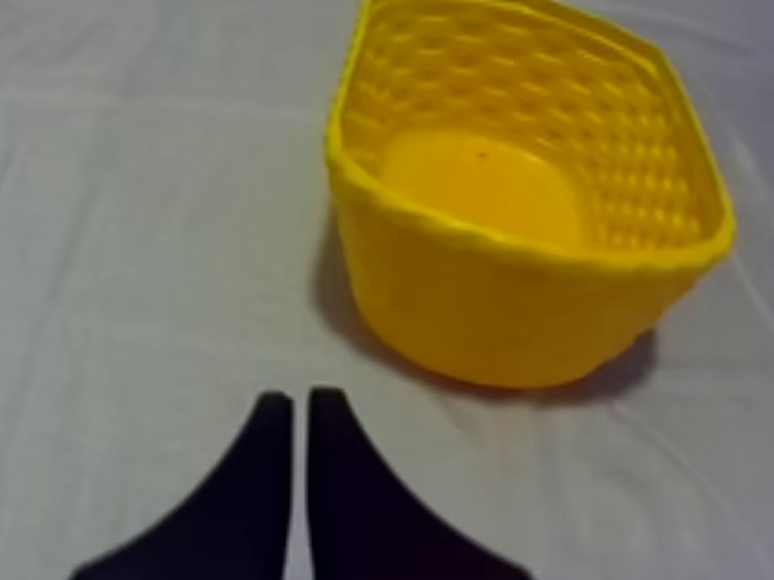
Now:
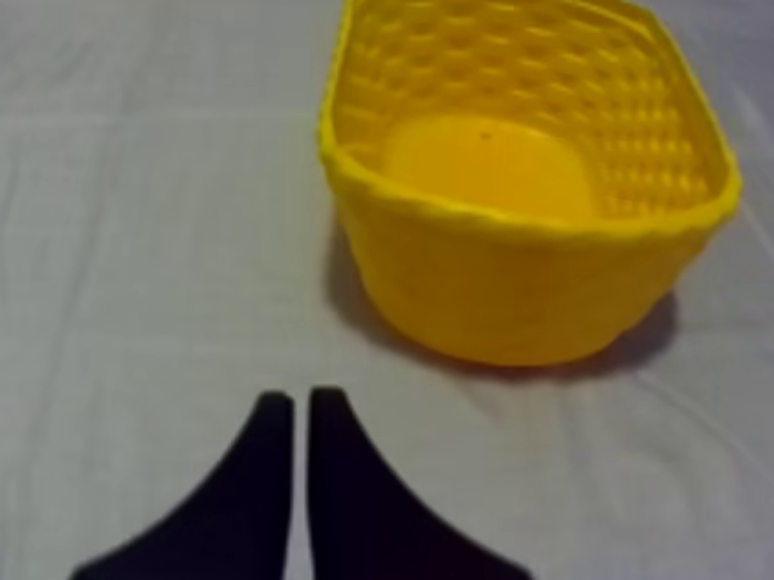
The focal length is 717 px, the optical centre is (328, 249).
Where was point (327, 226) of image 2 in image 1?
[319, 230]
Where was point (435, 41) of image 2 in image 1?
[443, 57]
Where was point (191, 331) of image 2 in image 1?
[176, 322]
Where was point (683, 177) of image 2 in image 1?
[676, 215]
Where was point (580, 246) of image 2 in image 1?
[575, 274]
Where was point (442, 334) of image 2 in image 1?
[427, 349]
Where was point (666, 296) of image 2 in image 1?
[648, 331]
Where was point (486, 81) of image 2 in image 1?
[489, 102]
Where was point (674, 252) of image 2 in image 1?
[664, 288]
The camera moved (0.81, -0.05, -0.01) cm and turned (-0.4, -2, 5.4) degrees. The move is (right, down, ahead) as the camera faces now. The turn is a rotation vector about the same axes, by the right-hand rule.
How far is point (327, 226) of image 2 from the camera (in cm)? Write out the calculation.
Same point in image 1: (319, 230)
Lens distortion: small
Without the rotation = (319, 230) rotated by (0.4, 2, -5.4) degrees = (342, 225)
Disparity in x = 342 − 327 = 15 px
Pixels from centre = 342 − 328 = 14 px
Depth = (focal length × move right − pixels from centre × move ahead) / disparity = (717 × 0.81 − 14 × (-0.01)) / 15 = (580.77 − (-0.14)) / 15 = 580.91 / 15 = 38.7 cm
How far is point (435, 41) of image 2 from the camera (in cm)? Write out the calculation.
Same point in image 1: (443, 57)
Lens distortion: too large to triangulate
Depth ≈ 41.1 cm
